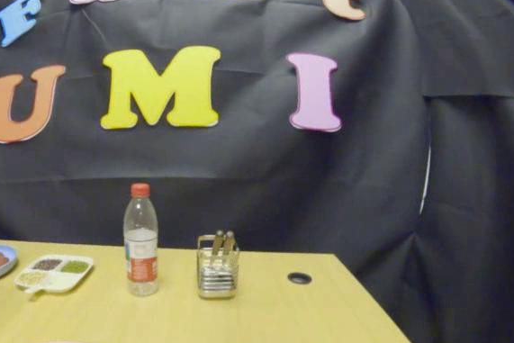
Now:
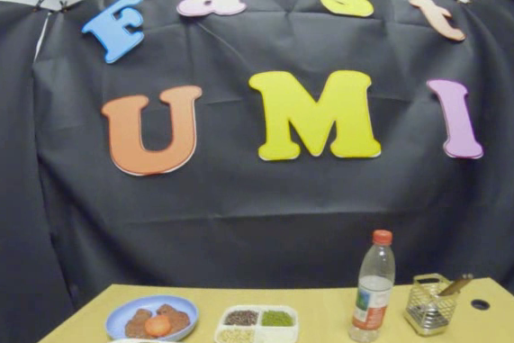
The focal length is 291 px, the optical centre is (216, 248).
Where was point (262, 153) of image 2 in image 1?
[103, 122]
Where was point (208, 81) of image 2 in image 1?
[73, 60]
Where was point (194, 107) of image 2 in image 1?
[56, 83]
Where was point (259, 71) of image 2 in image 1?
[115, 50]
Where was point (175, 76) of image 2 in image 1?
[48, 57]
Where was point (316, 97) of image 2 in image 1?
[160, 71]
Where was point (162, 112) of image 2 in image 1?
[30, 88]
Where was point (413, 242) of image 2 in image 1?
[247, 211]
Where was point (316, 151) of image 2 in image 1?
[152, 120]
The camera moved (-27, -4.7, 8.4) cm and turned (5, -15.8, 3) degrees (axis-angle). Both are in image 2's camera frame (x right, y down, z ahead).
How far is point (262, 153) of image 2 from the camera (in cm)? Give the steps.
In image 1: (103, 122)
Lens distortion: too large to triangulate
Depth by eye ≈ 76.0 cm
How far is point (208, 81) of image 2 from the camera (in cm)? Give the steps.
In image 1: (73, 60)
Lens distortion: too large to triangulate
Depth by eye ≈ 71.3 cm
